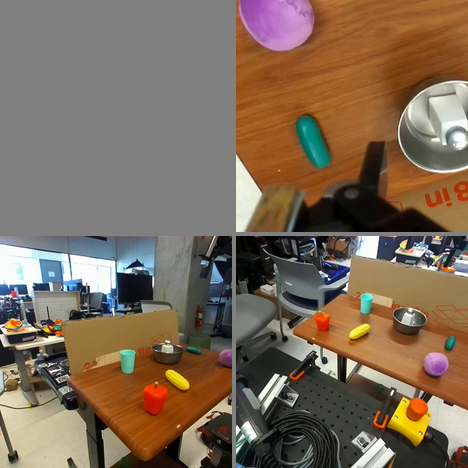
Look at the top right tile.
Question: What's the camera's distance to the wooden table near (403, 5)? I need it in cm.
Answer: 39.2 centimeters

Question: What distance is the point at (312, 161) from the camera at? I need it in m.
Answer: 0.461 meters

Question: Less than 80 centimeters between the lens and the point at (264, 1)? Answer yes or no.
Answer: yes

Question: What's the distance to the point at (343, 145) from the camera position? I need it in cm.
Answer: 47.7 centimeters

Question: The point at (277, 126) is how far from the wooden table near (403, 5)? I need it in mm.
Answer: 200 millimeters

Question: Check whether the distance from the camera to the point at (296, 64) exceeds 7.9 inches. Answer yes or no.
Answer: yes

